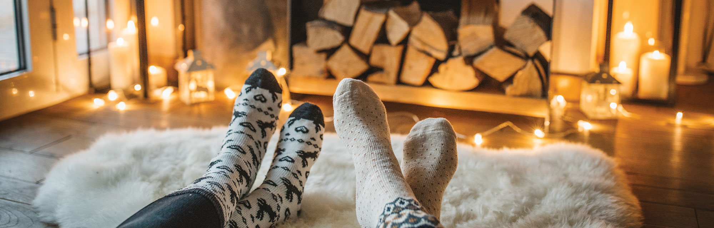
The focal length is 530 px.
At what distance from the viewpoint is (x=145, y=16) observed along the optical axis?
6.49 ft

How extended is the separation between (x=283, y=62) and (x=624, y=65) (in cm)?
134

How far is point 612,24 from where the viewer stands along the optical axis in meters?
2.08

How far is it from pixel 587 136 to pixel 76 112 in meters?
1.69

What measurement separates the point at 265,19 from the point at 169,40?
1.56 ft

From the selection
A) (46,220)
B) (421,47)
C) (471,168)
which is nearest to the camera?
(46,220)

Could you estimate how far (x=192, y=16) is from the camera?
2.25 meters

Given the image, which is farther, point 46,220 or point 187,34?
point 187,34

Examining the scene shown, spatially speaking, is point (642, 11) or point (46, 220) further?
point (642, 11)

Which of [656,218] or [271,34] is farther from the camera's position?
[271,34]

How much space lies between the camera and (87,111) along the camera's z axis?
1823 millimetres

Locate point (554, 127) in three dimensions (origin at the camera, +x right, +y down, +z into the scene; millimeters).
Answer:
(653, 45, 1743)

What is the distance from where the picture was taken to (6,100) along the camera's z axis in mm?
1667

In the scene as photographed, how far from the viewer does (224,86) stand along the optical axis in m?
2.17

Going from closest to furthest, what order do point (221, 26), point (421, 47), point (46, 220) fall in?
point (46, 220) → point (421, 47) → point (221, 26)

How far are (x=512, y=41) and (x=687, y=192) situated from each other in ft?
2.25

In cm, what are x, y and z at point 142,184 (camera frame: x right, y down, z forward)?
(-45, 15, 112)

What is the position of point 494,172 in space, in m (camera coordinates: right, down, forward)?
(0.32, 0.14, 1.22)

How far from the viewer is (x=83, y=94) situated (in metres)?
2.04

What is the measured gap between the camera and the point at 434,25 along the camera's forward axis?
1.73 metres

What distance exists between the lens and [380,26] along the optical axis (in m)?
1.79

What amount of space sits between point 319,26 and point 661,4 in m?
1.31

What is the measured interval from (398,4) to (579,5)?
2.24 ft
